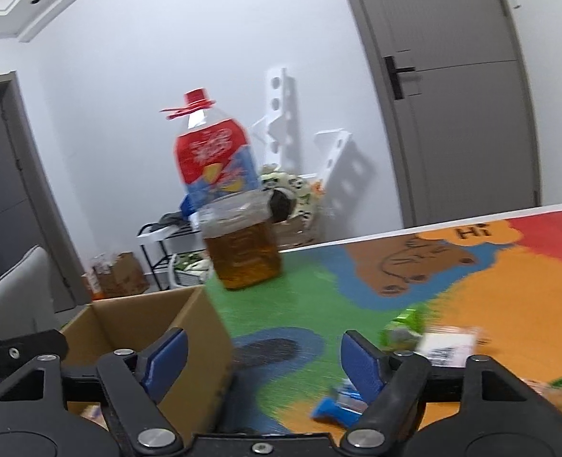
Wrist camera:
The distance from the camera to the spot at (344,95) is 1.76 metres.
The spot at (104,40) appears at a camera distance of 1.93 metres.
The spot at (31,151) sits 2.17 metres from the camera.
